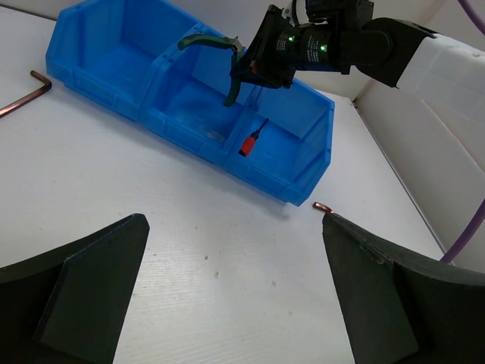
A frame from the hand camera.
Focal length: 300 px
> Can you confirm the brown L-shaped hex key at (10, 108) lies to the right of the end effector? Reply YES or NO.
NO
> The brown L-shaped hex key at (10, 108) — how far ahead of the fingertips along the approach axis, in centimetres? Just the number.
26.7
